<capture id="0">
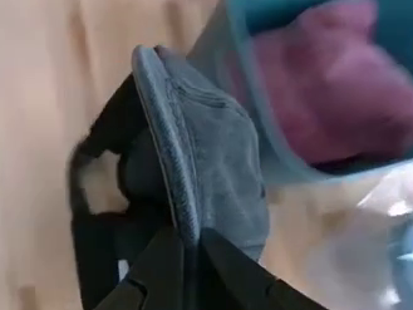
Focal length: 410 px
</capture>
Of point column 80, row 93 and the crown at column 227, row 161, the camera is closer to the crown at column 227, row 161.
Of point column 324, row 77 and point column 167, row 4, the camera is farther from point column 167, row 4.
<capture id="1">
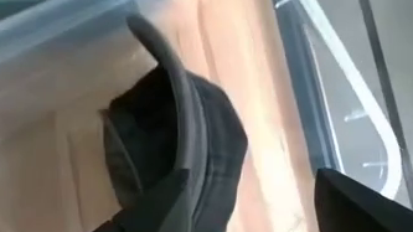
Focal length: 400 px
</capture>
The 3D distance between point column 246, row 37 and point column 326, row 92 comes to eleven centimetres.
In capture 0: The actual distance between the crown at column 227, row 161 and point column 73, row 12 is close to thirty centimetres.
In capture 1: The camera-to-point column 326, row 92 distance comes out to forty-two centimetres.
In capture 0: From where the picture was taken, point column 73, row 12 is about thirty-seven centimetres away.
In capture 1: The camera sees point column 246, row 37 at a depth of thirty-nine centimetres.
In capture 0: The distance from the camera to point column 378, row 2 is forty-five centimetres.
